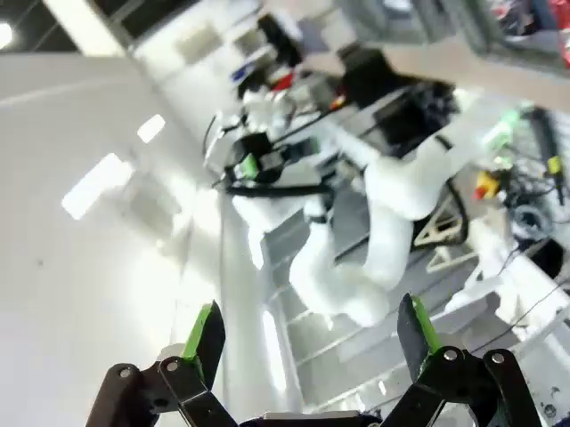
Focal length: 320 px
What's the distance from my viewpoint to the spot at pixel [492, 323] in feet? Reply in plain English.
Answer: Somewhere near 7.2 feet.
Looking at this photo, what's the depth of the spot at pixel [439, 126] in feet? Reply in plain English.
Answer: Looks like 8.1 feet.
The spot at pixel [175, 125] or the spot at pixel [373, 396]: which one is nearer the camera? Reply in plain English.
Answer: The spot at pixel [373, 396] is in front.
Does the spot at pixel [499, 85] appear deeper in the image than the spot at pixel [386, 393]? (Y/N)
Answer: N
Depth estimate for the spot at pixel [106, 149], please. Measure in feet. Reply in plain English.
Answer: Maybe 8.7 feet.
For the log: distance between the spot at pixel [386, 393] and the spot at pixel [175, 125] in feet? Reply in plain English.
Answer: 16.0 feet or so.
